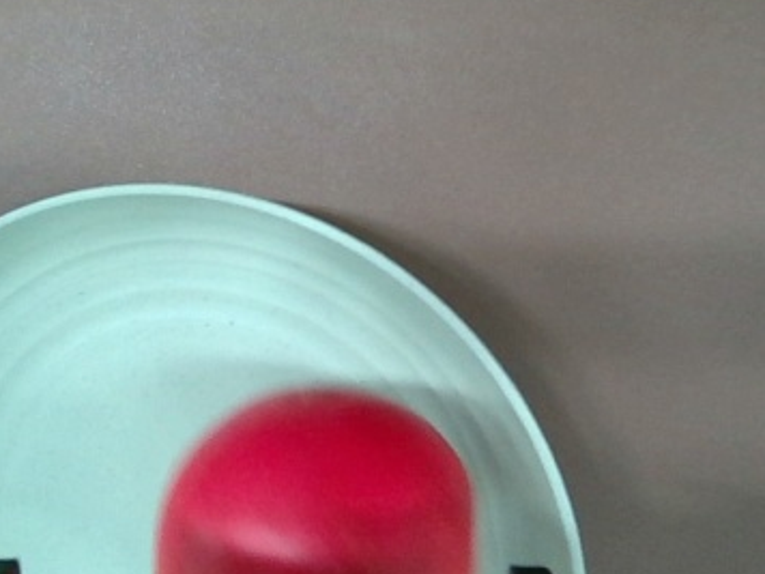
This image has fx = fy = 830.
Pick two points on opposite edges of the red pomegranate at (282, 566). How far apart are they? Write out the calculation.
Physical size ≈ 8.0 cm
Edges: (155, 566), (478, 566)
Size in pixels = 478 - 155 = 323 px
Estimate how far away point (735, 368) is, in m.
0.218
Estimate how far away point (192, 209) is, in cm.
22.2
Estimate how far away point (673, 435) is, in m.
0.223
